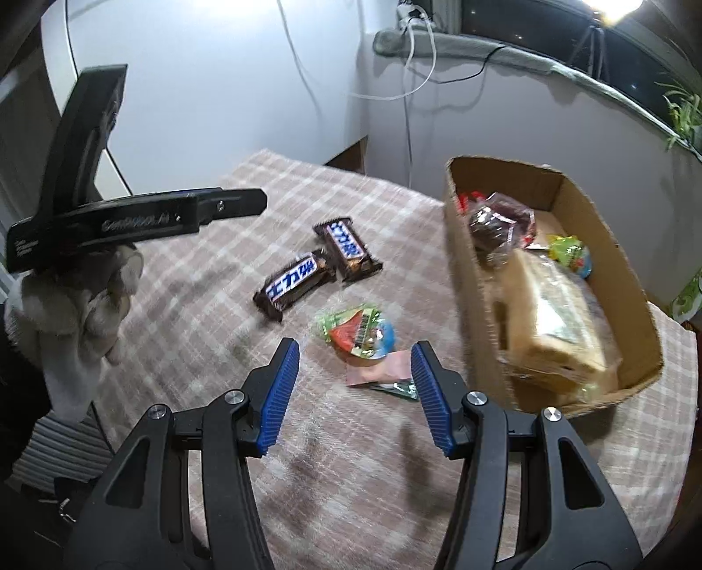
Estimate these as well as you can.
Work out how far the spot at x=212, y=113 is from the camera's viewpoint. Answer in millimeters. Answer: About 327 mm.
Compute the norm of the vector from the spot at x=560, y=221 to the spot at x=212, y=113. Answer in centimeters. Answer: About 51.8 cm.
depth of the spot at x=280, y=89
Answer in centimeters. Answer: About 40.7 cm.
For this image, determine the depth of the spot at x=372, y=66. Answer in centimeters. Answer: About 54.0 cm.
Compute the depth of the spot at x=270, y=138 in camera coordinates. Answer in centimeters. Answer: About 45.3 cm.
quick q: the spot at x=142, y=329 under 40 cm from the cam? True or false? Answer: True.
